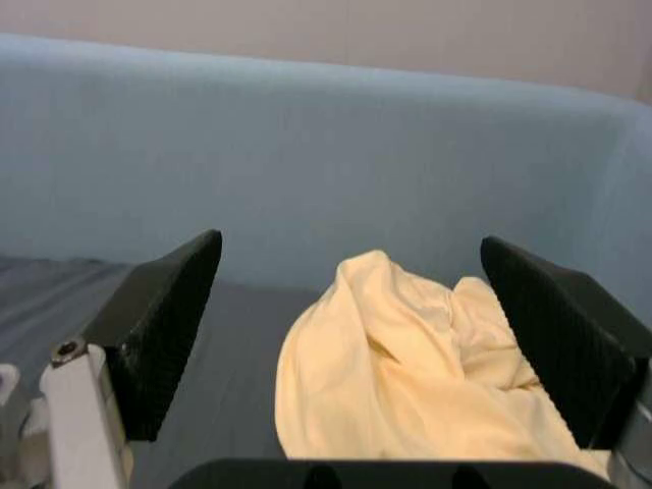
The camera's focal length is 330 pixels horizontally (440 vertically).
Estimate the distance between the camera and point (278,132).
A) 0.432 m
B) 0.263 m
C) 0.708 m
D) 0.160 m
C) 0.708 m
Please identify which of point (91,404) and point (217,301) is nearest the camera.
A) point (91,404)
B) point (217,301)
A) point (91,404)
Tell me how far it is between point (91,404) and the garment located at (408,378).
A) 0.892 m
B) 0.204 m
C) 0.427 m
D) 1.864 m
C) 0.427 m
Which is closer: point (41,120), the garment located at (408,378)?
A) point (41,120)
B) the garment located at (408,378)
B) the garment located at (408,378)
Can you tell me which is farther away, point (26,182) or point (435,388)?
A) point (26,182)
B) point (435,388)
A) point (26,182)
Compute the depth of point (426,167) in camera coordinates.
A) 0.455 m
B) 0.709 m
B) 0.709 m
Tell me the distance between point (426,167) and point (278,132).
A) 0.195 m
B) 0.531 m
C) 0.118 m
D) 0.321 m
D) 0.321 m
